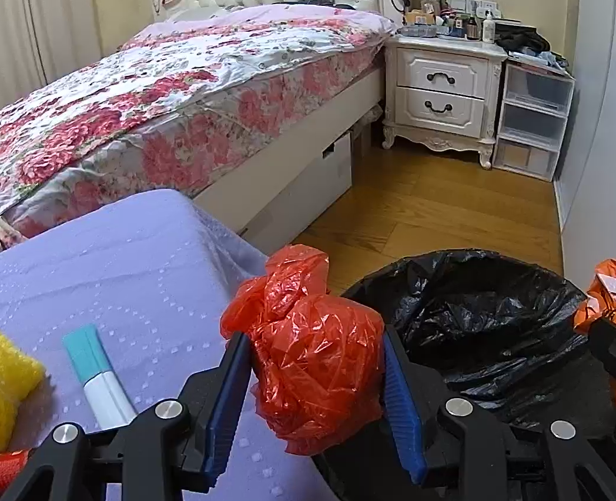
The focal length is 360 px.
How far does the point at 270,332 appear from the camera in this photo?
112 millimetres

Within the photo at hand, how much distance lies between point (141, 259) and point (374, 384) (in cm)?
19.3

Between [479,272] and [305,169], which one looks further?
[305,169]

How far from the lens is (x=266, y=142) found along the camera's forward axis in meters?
0.892

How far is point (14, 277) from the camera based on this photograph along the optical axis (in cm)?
23.6

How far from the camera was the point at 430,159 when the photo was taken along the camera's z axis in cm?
161.1

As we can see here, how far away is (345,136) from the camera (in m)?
1.310

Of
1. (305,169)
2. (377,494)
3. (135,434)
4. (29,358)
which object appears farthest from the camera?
(305,169)

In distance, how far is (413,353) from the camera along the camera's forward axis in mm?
308

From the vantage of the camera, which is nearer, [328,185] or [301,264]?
[301,264]

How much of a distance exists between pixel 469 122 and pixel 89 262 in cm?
157.5

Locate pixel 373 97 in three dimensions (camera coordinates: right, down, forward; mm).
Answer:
(290, -679, 1489)

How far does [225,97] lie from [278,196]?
15.65 inches

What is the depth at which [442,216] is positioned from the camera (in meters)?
1.276

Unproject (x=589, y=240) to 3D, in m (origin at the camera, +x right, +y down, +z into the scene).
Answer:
(0.798, -0.029, 0.794)

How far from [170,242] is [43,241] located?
14.9 centimetres

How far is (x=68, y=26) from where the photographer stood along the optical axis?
1975mm

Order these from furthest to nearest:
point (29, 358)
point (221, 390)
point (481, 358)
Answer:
1. point (481, 358)
2. point (29, 358)
3. point (221, 390)

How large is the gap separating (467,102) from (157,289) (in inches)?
60.86

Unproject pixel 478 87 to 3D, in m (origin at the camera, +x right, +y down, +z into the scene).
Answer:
(0.724, -0.692, 1.301)

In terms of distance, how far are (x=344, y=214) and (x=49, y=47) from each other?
263.4 centimetres

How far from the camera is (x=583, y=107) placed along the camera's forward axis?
3.279ft
